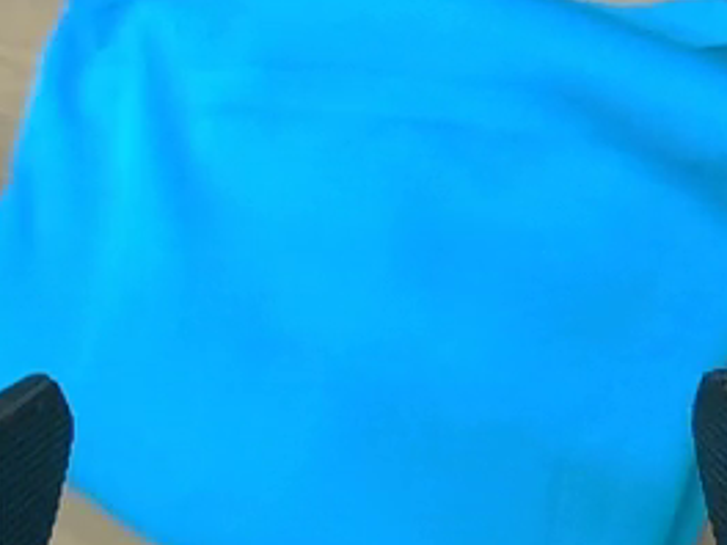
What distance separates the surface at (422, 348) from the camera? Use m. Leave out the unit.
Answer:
0.299
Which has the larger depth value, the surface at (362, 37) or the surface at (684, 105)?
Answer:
surface at (362, 37)
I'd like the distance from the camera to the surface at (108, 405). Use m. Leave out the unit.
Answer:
0.328
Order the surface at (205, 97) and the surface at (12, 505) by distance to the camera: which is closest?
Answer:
surface at (12, 505)
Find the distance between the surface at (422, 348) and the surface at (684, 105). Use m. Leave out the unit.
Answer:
0.095
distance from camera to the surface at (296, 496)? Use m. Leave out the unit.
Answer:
0.302
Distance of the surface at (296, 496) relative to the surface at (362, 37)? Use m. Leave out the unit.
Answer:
0.133
